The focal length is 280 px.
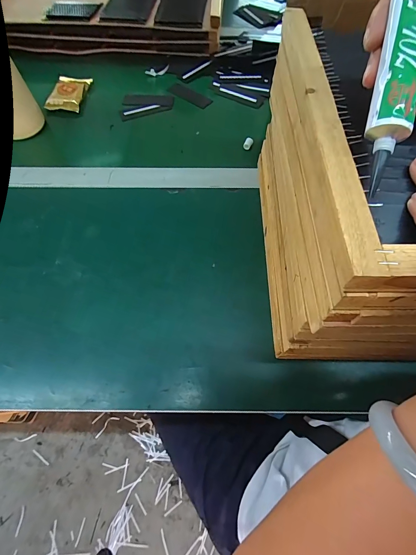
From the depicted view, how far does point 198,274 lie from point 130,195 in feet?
0.539

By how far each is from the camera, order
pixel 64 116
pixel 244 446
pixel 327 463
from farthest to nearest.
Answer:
pixel 64 116
pixel 244 446
pixel 327 463

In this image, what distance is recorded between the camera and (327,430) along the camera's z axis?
294mm

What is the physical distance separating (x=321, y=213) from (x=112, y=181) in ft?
1.120

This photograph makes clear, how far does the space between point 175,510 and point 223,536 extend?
2.012 ft

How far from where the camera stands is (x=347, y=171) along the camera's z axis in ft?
0.567

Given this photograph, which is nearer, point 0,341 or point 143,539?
point 0,341

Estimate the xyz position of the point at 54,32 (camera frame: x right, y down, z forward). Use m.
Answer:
(-0.317, -0.507, 0.584)

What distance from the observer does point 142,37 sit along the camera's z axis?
1.882 feet

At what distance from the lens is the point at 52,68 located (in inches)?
24.95

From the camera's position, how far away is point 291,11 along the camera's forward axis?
0.895ft

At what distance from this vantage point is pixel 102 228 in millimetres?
382

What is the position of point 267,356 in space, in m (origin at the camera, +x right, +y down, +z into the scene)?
(0.063, 0.085, 0.304)

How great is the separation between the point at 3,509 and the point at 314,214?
3.950 feet

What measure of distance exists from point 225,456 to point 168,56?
2.458 ft

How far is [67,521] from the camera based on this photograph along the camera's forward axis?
0.838m

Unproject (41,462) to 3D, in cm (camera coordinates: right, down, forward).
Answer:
(-53.3, 59.0, 90.3)

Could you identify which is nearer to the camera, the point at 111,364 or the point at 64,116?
the point at 111,364

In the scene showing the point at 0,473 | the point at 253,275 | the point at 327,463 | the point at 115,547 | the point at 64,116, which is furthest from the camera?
the point at 0,473

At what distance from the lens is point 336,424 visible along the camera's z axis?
317mm

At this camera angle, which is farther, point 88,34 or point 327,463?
point 88,34

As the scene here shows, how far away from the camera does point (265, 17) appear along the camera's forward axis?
0.669 metres

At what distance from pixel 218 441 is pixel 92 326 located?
249 mm
